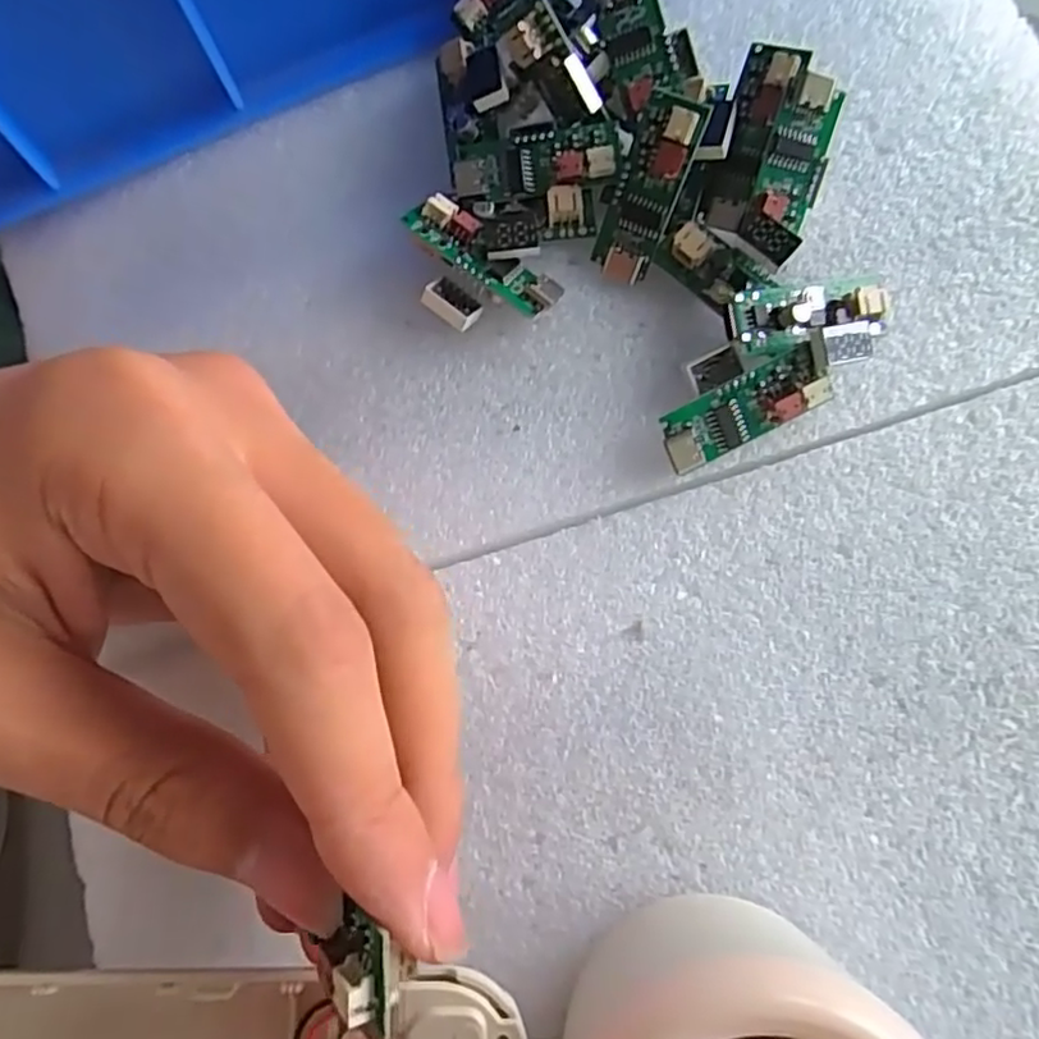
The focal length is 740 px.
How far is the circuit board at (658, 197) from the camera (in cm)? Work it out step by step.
Opposite edges: (682, 96), (615, 281)
Actual span ≈ 4.5 cm
Span in pixels = √((682 − 615)² + (281 − 96)²) = 197 px
Depth = focal length × actual span / span in pixels = 740 × 4.5 / 197 = 16.9 cm
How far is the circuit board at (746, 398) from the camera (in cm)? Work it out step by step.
Opposite edges: (665, 450), (827, 366)
Actual span ≈ 3.9 cm
Span in pixels = √((827 − 665)² + (450 − 366)²) = 182 px
Depth = focal length × actual span / span in pixels = 740 × 3.9 / 182 = 15.9 cm
